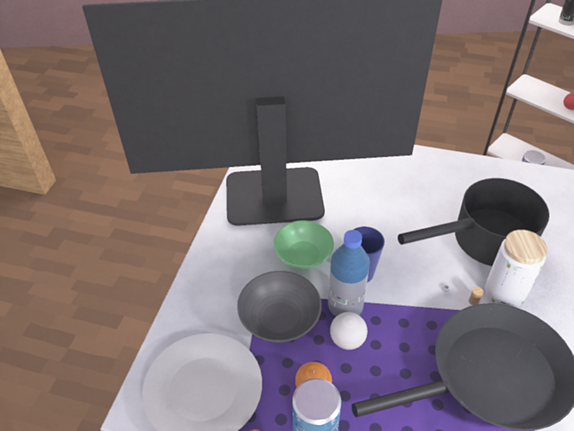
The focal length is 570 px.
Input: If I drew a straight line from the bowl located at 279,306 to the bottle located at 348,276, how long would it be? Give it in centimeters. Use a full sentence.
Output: The estimated distance from the bottle located at 348,276 to the bowl located at 279,306 is 19.1 centimetres.
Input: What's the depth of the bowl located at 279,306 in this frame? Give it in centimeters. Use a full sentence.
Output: The camera sees the bowl located at 279,306 at a depth of 111.6 centimetres.
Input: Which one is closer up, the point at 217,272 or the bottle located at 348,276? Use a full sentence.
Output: Looking at the point at 217,272 and the bottle located at 348,276, the camera sits closer to the bottle located at 348,276.
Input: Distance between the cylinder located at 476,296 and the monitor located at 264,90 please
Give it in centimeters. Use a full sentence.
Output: A straight line from the cylinder located at 476,296 to the monitor located at 264,90 would be 56.6 centimetres long.
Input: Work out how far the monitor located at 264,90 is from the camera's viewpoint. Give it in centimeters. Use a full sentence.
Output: The monitor located at 264,90 lies at roughly 110.5 centimetres from the camera.
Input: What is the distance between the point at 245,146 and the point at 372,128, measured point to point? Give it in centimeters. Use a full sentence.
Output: distance from the point at 245,146 to the point at 372,128 is roughly 26.7 centimetres
